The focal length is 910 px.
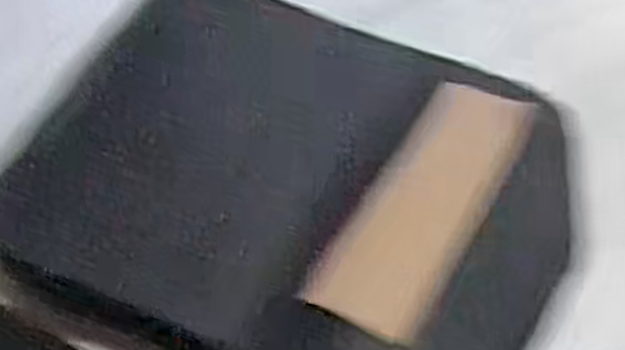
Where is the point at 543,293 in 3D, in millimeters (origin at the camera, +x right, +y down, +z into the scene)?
(152, 78, 600)

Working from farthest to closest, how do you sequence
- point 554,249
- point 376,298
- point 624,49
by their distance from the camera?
point 624,49 → point 554,249 → point 376,298

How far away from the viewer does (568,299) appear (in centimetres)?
61.4

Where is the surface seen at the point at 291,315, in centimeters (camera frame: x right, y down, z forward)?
(-1.3, 8.8, 56.3)

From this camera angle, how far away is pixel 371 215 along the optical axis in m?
0.586

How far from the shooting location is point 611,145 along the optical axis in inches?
27.00

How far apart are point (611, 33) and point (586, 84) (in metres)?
0.061

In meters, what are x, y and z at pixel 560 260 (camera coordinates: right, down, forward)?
(0.168, 0.058, 0.617)

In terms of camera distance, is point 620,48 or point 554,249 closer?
point 554,249

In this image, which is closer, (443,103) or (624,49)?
(443,103)

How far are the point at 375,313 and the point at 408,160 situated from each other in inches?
4.31

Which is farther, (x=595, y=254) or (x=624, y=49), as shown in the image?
(x=624, y=49)

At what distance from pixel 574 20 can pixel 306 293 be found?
13.65 inches

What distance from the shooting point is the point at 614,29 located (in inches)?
29.35

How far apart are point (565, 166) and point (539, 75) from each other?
0.125 meters

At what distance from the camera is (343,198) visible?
59.7 cm

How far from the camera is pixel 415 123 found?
0.611m

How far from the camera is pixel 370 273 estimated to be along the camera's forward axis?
563 mm

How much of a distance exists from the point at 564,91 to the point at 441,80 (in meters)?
0.134

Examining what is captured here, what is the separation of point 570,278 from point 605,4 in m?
0.264

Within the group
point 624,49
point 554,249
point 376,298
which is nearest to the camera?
point 376,298

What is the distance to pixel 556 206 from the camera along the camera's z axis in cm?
60.8

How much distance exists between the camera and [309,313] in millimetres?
563
